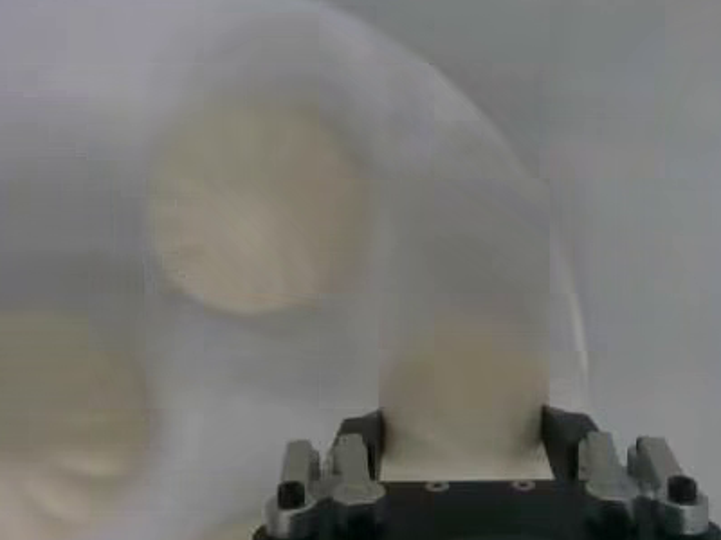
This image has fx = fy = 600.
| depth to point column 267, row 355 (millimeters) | 247 |
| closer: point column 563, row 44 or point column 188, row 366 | point column 188, row 366 |
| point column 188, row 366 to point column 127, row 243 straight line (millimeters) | 51 |
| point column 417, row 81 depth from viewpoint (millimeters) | 247 |
